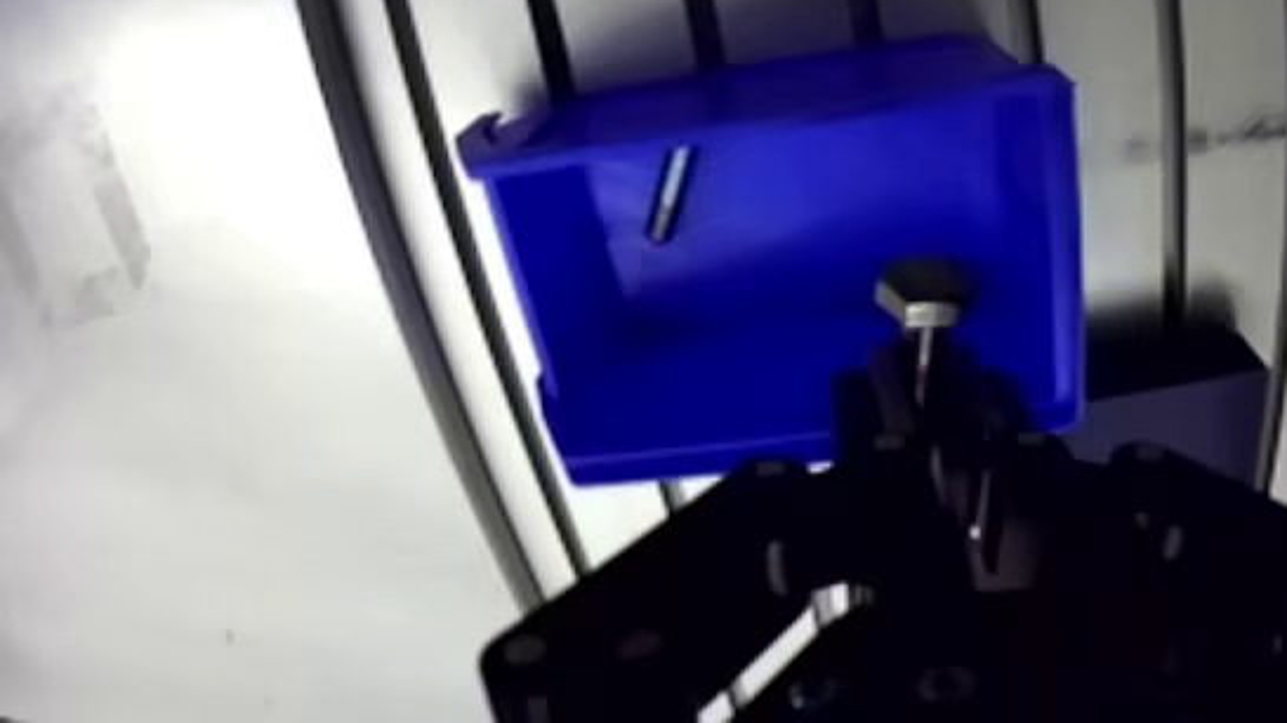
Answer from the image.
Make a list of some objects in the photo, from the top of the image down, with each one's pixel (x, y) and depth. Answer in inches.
- small metal pin: [675, 175], 11.2 in
- blue plastic bin: [696, 262], 12.1 in

